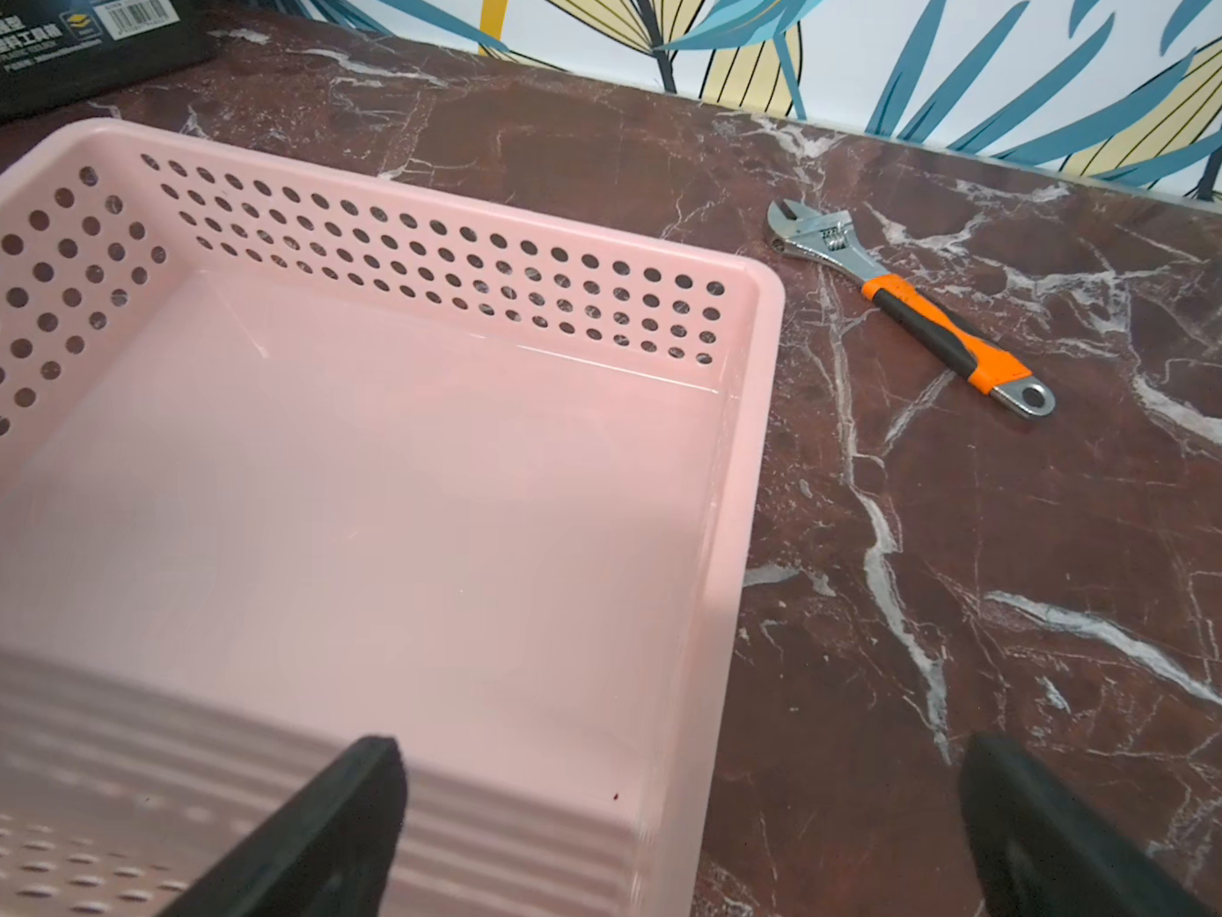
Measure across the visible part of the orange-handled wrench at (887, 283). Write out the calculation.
Physical size ≈ 20.4 cm
Edges: (773, 204), (1055, 400)
Size in the image = √((1055 - 773)² + (400 - 204)²) = 343 px
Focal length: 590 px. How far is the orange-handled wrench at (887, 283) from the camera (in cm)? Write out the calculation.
Distance = focal length · physical size / size in the image = 590 · 20.4 / 343 = 35.1 cm
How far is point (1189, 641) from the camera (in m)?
0.28
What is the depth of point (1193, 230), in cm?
42.7
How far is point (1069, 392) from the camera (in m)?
0.34
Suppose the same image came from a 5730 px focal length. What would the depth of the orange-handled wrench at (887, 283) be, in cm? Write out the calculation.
Distance = focal length · physical size / size in the image = 5730 · 20.4 / 343 = 340.8 cm
